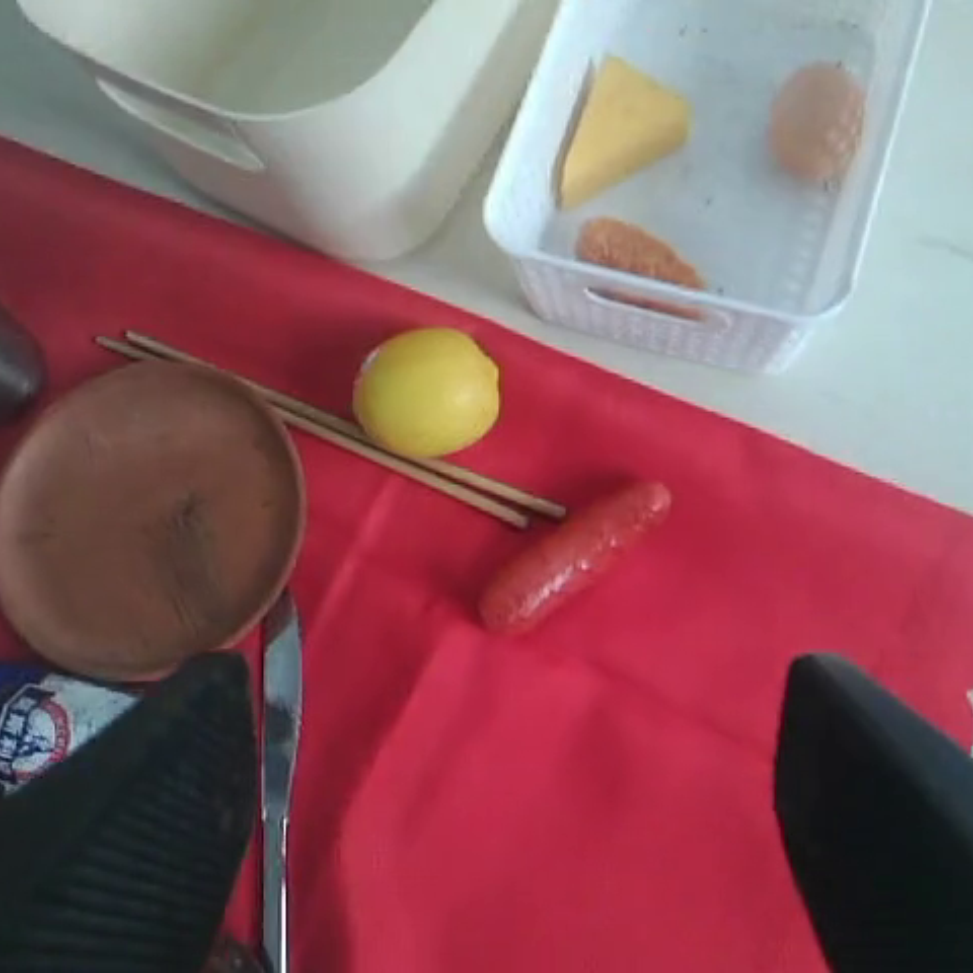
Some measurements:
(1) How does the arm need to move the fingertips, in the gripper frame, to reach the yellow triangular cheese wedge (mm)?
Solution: 60 millimetres to the right / 53 millimetres up / 389 millimetres forward
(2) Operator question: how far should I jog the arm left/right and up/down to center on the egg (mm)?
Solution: 139 millimetres to the right / 55 millimetres up
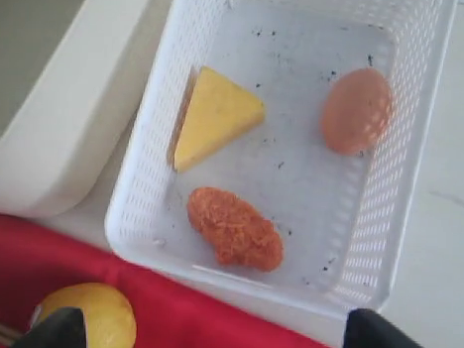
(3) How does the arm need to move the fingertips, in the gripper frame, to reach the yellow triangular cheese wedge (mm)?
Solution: 7 millimetres to the right / 23 millimetres up / 212 millimetres forward
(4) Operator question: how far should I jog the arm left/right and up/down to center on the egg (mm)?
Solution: 89 millimetres to the right / 26 millimetres up
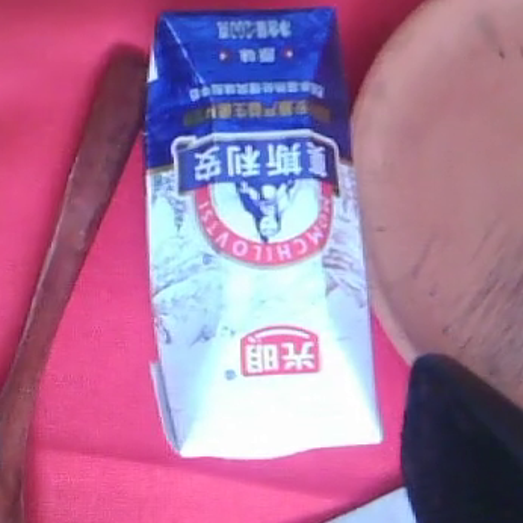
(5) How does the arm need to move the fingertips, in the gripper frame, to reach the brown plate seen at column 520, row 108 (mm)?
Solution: 95 millimetres to the right / 22 millimetres up / 114 millimetres forward
